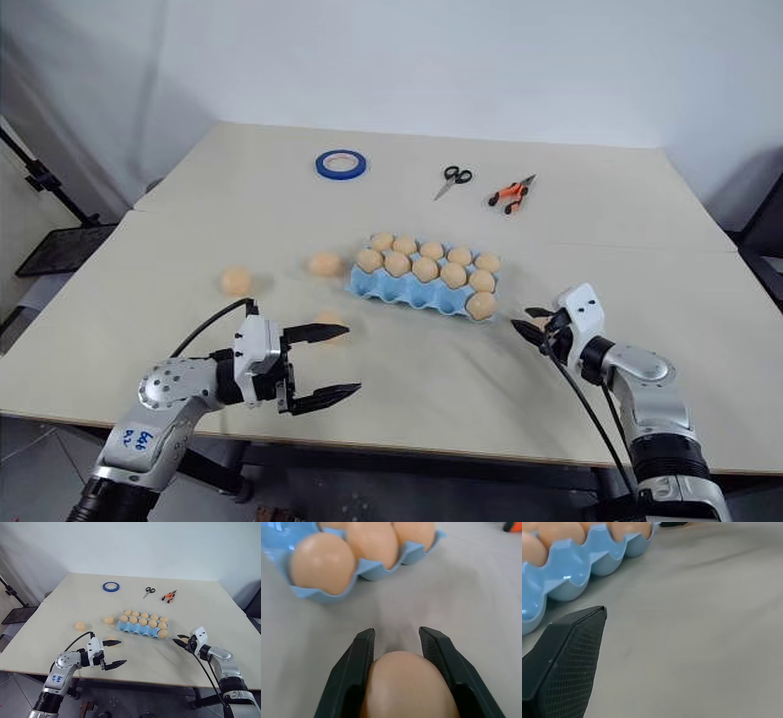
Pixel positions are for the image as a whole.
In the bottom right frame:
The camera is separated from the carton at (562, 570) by 0.225 metres.
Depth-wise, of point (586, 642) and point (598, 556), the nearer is point (586, 642).
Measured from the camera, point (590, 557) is 0.241 metres away.
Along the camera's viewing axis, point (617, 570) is 0.275 metres out.
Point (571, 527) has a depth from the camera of 0.249 metres.
